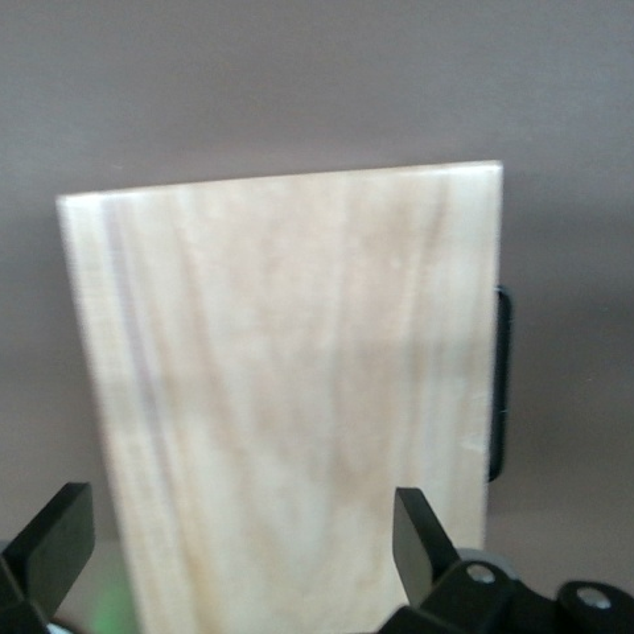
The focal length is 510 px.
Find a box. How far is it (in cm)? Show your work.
Pixel: (299, 382)
Edges: (100, 419), (490, 392)
Apparent size = √((490 - 100)² + (419 - 392)²) = 391 px
Actual size ≈ 25.6 cm
Distance from the camera = focal length · actual size / apparent size = 510 · 25.6 / 391 = 33.4 cm
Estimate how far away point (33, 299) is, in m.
0.532
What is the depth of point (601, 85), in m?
0.475
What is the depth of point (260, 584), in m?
0.372
